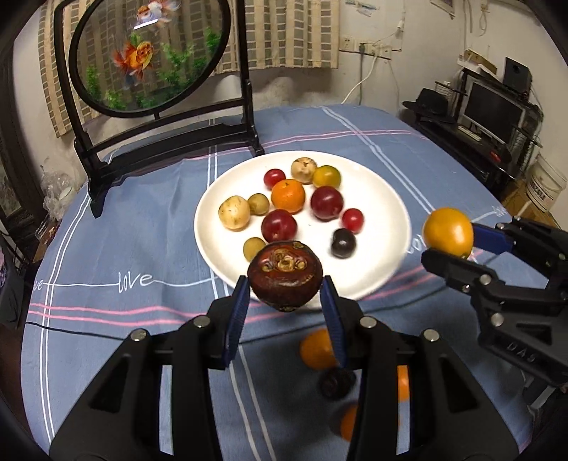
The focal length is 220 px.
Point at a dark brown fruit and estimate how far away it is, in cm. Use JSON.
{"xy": [284, 274], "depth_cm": 10.8}
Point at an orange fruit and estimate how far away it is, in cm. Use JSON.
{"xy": [288, 194], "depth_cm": 26.0}
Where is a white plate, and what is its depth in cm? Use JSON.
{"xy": [383, 240], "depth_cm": 23.6}
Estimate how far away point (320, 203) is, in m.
0.249
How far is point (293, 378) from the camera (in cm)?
15.0
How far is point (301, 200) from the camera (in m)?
0.266
